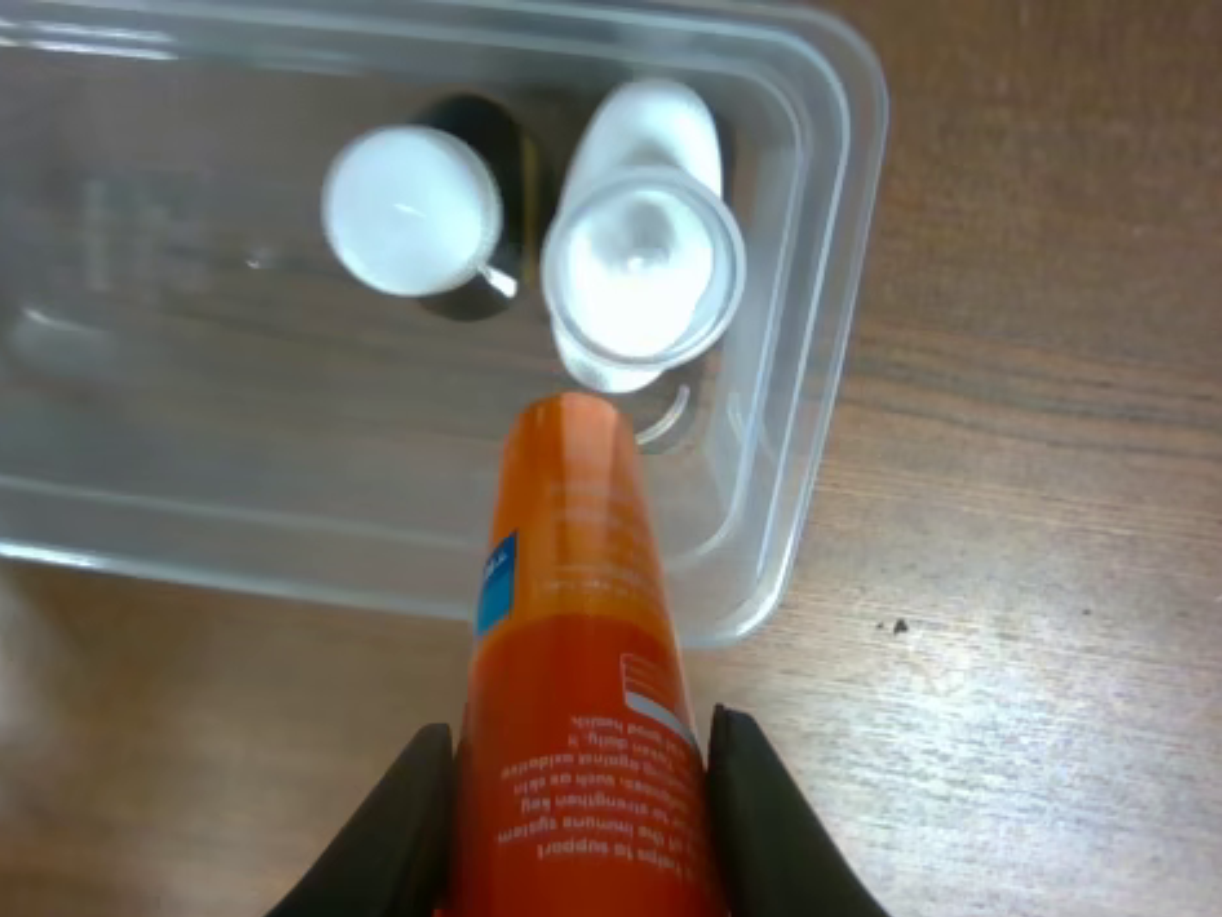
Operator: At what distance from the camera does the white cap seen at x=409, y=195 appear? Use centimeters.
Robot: 15.0 cm
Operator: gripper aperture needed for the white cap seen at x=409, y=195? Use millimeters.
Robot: 32 mm
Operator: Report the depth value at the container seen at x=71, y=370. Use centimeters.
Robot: 29.4 cm
